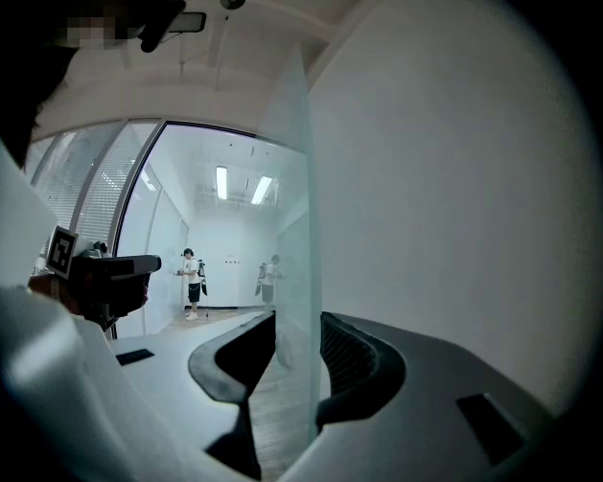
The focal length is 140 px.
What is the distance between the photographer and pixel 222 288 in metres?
3.833

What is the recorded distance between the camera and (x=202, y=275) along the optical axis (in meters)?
3.207

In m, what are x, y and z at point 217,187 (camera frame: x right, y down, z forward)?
(-1.847, -1.180, 2.785)

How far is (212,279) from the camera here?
373.1cm

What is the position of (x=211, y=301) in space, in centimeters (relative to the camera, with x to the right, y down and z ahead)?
(-258.5, 174.9, 357.7)

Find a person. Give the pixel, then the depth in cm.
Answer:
(192,283), 294.6 cm

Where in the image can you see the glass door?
(296, 235)

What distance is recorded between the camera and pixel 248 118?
3.685 ft

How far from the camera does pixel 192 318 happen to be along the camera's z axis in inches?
99.73

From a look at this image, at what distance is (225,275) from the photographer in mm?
3945

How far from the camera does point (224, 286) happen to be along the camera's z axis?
3.883m

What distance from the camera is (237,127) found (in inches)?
41.24
